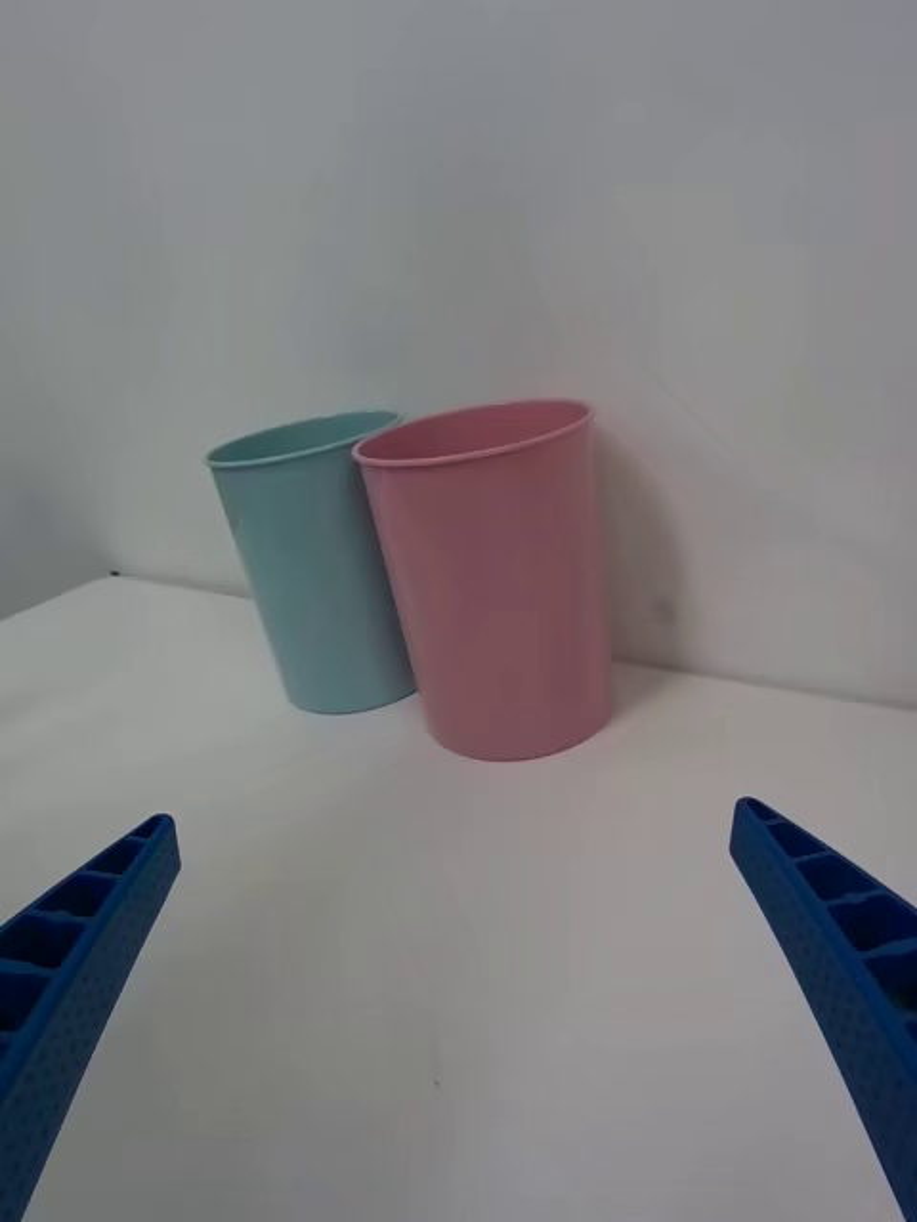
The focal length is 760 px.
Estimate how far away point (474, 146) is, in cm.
51.7
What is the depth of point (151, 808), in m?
0.56
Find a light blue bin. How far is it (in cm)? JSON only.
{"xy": [300, 520], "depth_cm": 55.7}
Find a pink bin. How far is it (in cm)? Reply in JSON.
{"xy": [491, 554], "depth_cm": 46.6}
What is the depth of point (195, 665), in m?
0.78
